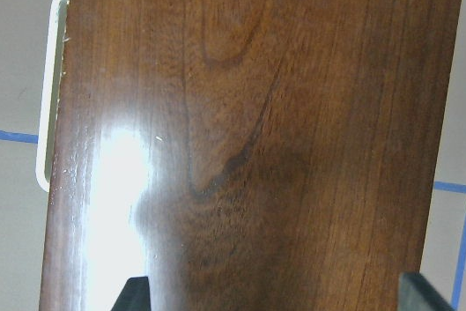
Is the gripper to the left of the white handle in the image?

no

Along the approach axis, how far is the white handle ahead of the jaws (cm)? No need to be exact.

20 cm

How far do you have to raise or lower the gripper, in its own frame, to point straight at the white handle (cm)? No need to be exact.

up by 11 cm

